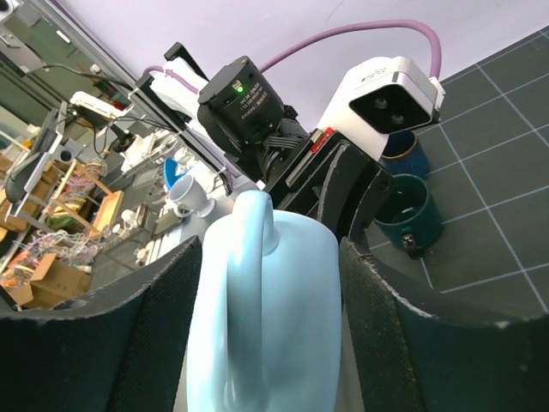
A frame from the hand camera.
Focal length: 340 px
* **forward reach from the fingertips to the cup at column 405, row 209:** 256 mm.
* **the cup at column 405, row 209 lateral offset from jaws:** Right by 207 mm.
